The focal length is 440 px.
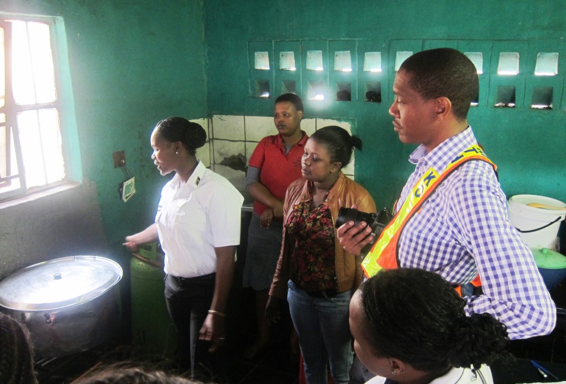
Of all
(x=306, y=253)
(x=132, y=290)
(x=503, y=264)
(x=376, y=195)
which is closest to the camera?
(x=503, y=264)

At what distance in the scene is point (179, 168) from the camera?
2.22 m

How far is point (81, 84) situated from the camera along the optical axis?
275cm

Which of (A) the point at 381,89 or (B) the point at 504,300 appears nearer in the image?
(B) the point at 504,300

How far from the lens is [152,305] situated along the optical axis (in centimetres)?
286

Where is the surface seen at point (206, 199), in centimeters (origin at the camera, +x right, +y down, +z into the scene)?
(-37, 4, 214)

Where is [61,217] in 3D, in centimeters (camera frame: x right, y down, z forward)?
(-135, 16, 269)

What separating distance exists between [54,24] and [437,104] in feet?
7.70

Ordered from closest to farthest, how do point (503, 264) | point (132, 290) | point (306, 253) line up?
point (503, 264), point (306, 253), point (132, 290)

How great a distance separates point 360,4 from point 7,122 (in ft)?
8.03

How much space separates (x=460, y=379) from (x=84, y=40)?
2751 millimetres

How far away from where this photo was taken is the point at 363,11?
322 cm

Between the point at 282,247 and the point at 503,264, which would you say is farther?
the point at 282,247

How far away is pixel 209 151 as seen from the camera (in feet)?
13.2

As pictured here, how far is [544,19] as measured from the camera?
9.01 feet

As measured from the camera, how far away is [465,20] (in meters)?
2.94

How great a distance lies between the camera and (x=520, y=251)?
1.05 metres

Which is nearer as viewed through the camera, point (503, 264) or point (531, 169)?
point (503, 264)

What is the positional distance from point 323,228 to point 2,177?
183 centimetres

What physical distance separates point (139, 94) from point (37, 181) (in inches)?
37.0

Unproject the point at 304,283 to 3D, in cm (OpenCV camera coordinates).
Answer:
(10, 45, 215)

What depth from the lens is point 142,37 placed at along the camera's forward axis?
3.19m

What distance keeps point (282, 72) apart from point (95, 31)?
1.42 meters
